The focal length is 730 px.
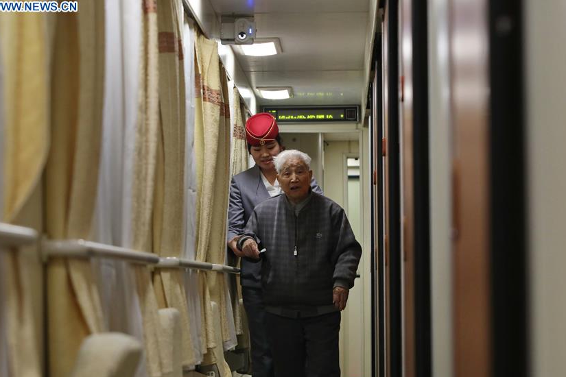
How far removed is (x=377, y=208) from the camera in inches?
166

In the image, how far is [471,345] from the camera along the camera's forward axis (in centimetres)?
122

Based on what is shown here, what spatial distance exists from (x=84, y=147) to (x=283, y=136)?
5.65m

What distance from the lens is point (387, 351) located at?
118 inches

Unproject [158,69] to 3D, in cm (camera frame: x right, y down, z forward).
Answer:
(-47, -46, 279)

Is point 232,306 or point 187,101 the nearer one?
point 187,101

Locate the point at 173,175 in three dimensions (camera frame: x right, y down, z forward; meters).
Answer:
(-0.42, -0.05, 2.82)

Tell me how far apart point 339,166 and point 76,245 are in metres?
6.21

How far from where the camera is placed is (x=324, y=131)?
279 inches

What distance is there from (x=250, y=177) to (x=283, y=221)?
0.94 meters

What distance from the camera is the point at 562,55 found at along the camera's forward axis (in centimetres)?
109

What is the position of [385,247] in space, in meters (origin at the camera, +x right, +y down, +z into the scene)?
(0.45, 0.26, 3.20)

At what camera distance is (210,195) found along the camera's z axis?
393cm

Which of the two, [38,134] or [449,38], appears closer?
[449,38]

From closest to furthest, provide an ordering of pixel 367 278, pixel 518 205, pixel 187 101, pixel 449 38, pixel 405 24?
1. pixel 518 205
2. pixel 449 38
3. pixel 405 24
4. pixel 187 101
5. pixel 367 278

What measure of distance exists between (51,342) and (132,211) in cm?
62

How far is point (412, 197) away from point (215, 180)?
7.62 ft

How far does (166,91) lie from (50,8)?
38.1 inches

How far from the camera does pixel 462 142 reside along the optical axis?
4.17 ft

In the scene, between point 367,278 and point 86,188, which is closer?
point 86,188

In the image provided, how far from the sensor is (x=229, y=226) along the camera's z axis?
15.4ft

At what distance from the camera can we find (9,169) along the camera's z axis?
1644mm

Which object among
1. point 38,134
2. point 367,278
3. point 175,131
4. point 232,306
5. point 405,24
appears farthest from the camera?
point 367,278
